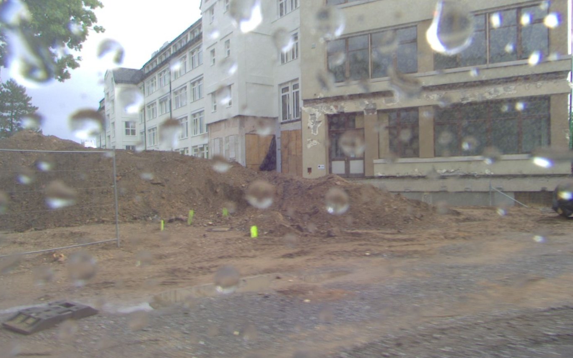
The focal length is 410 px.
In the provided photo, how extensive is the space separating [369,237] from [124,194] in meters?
7.88

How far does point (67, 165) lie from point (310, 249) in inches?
433

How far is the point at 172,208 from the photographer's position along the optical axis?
1309 cm

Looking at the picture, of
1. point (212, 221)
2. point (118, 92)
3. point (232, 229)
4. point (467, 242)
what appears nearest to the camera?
point (467, 242)

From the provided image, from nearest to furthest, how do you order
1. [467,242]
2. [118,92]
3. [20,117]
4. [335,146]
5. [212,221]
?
1. [467,242]
2. [212,221]
3. [335,146]
4. [20,117]
5. [118,92]

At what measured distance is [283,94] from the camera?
117ft

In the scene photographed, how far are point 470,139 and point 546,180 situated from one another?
507 inches

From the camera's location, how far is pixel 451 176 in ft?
67.3

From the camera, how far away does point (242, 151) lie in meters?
34.9

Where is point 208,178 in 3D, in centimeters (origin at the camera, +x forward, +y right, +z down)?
(1460, -276, -3)

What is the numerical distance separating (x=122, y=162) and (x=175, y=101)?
1828 inches

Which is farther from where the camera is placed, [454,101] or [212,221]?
[454,101]

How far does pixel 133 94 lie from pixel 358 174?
60.4 meters

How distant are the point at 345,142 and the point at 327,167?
68.2 inches

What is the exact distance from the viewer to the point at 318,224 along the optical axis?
37.4 feet

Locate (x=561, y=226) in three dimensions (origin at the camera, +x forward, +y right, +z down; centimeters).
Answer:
(1102, 744, 123)

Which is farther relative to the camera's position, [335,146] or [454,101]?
[335,146]

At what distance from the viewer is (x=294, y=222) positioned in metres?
11.8

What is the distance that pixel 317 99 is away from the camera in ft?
78.3

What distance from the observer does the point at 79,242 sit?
30.3 ft

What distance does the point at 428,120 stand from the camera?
826 inches

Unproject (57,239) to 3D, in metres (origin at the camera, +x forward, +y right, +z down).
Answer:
(9.56, -5.28, 1.34)

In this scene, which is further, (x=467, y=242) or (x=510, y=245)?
(x=467, y=242)
